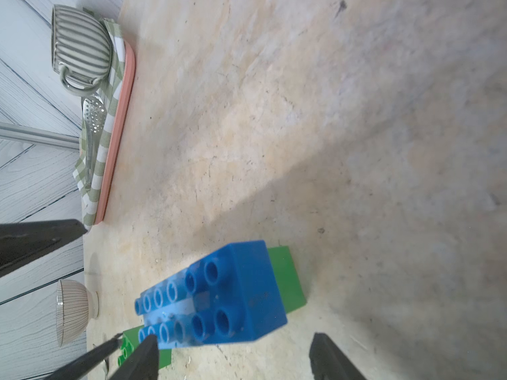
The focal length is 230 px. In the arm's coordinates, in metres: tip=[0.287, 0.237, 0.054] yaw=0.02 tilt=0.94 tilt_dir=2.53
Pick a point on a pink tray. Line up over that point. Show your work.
Pink tray: pixel (129, 71)
Going straight down, the gripper lands at: (297, 311)
Offset right in the picture ≈ -0.251 m
Offset up in the picture ≈ 0.233 m
Picture right, in the arm's axes = (cos(yaw), sin(yaw)) = (cos(0.02), sin(0.02)) = (1.000, 0.020)
Picture up, in the arm's axes = (-sin(yaw), cos(yaw)) = (-0.020, 1.000)
Move = offset right × picture right + offset up × picture up = -0.251 × (1.000, 0.020) + 0.233 × (-0.020, 1.000) = (-0.256, 0.228) m
Target = tip + move = (0.287, 0.237) + (-0.256, 0.228) = (0.031, 0.465) m
Distance to move = √((-0.256)² + 0.228²) = 0.343 m
Lined up already (within 0.02 m)? 0.343 ≥ 0.02, so no
